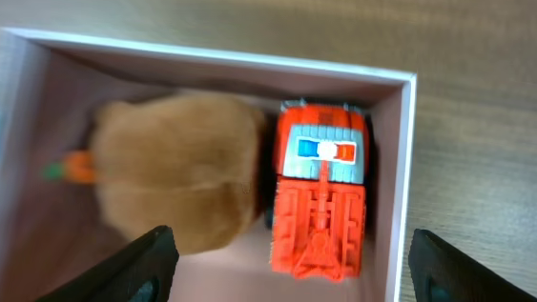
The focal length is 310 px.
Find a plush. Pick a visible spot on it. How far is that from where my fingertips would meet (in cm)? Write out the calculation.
Where the fingertips would meet: pixel (291, 242), depth: about 9.5 cm
Plush: pixel (175, 146), depth: about 14.8 cm
Ahead = object depth - fingertip depth = 14.8 - 9.5 = 5.3 cm
Right of the fingertips: about -5.6 cm
Down from the fingertips: about -2.7 cm
Total distance = sqrt(ahead^2 + right^2 + down^2) = sqrt(5.3^2 + (-5.6)^2 + (-2.7)^2) = 8.2 cm
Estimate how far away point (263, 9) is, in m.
0.239
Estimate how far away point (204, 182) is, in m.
0.144
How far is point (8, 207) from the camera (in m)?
0.147
